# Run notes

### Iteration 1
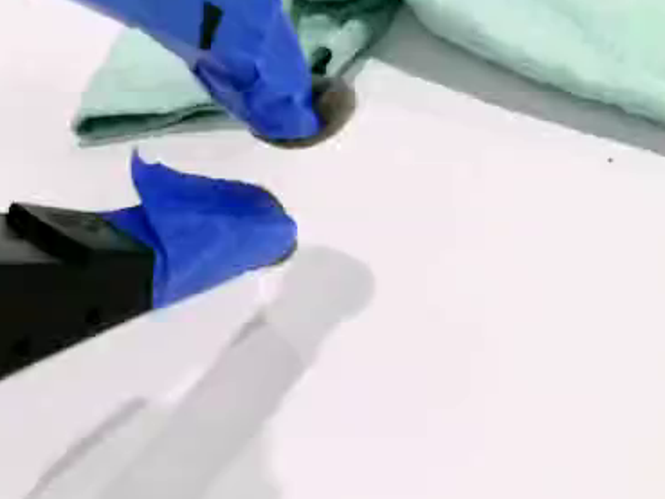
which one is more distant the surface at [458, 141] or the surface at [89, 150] the surface at [89, 150]
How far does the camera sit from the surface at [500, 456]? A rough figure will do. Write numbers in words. eleven centimetres

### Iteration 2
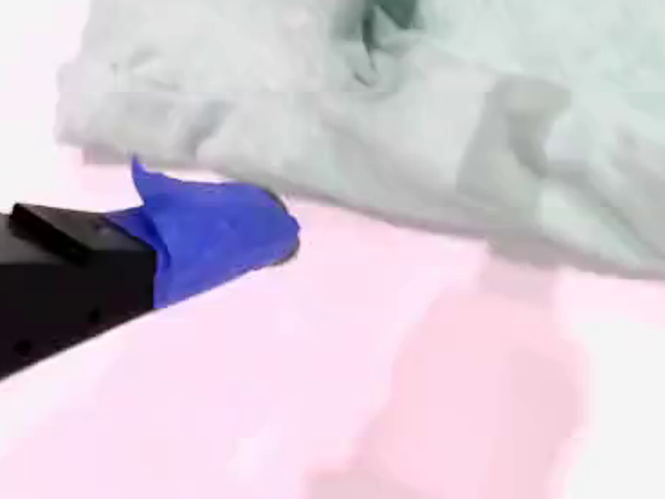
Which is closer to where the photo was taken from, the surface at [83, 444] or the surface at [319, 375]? the surface at [319, 375]
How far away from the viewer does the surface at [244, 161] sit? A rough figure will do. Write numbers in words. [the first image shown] seventeen centimetres
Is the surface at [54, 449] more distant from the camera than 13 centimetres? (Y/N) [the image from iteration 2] Y

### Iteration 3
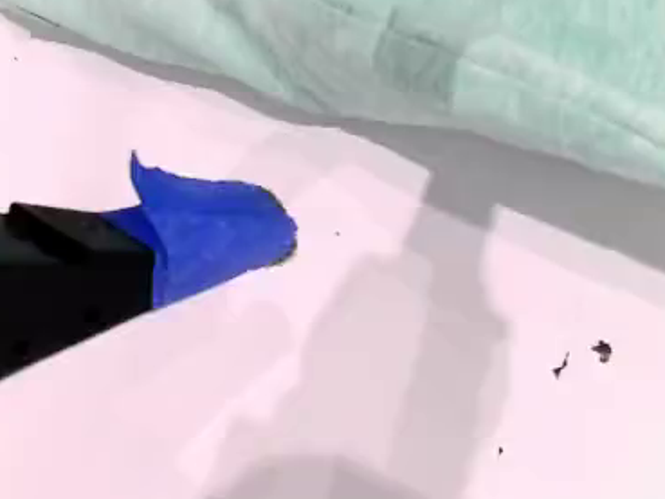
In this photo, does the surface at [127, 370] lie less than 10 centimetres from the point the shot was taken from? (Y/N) N
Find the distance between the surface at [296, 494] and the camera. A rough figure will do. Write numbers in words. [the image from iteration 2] seventeen centimetres
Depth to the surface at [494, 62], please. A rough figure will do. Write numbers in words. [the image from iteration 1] sixteen centimetres

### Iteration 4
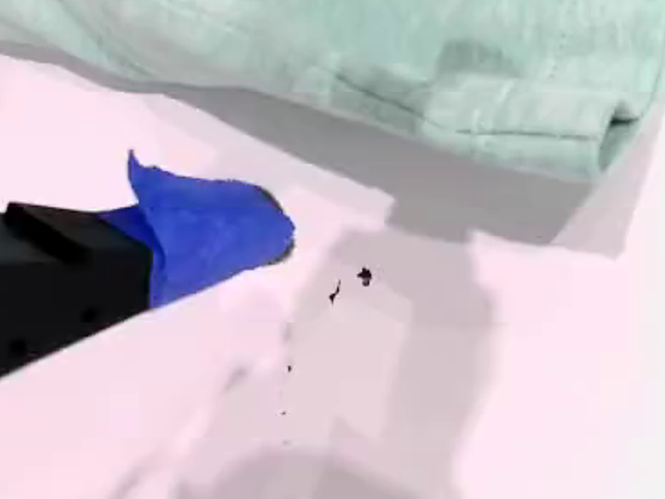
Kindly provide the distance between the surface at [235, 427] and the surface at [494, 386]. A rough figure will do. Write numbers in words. six centimetres
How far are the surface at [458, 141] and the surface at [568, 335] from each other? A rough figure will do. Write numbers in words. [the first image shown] five centimetres
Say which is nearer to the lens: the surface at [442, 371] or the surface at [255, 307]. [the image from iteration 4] the surface at [442, 371]
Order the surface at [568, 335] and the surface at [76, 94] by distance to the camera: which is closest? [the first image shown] the surface at [568, 335]
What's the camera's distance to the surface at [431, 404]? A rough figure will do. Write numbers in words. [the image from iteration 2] fifteen centimetres
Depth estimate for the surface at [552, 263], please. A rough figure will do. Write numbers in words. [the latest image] fourteen centimetres
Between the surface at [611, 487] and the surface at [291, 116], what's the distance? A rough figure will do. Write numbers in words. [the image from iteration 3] ten centimetres
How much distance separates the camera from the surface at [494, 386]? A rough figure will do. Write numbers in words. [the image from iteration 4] fourteen centimetres
